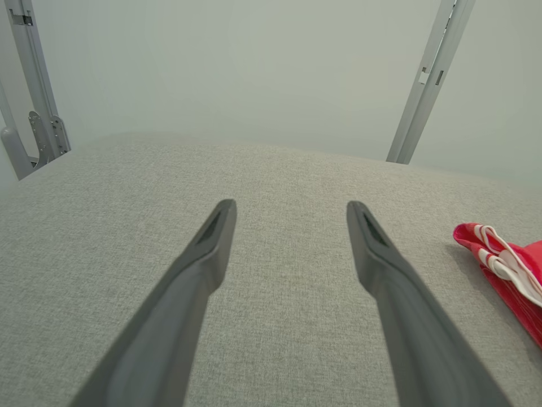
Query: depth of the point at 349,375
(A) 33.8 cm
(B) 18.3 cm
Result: (B)
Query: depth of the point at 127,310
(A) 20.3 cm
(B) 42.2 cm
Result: (A)
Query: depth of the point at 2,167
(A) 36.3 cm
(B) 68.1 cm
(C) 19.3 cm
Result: (B)
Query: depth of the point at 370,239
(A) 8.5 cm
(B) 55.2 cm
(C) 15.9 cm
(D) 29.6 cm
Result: (A)
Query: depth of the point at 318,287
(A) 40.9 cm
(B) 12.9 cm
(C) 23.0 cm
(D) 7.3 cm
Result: (C)
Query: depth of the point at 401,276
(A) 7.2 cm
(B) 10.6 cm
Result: (A)
